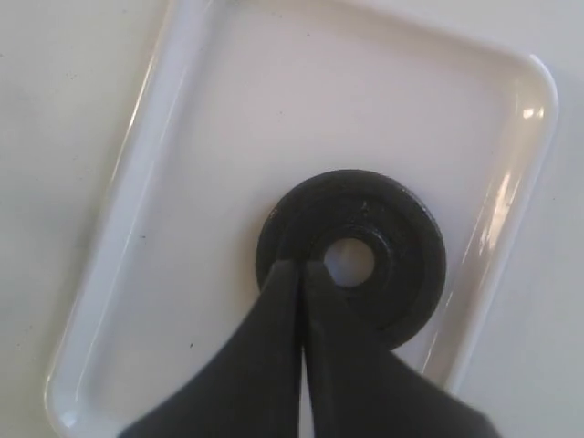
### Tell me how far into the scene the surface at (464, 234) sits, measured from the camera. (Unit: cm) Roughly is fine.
~23cm

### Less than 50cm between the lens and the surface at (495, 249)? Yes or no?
Yes

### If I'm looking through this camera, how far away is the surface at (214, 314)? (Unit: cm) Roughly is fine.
~24cm

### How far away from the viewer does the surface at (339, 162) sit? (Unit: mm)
~233mm

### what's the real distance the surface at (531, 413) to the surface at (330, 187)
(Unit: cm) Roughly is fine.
~15cm

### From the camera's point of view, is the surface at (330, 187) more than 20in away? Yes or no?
No

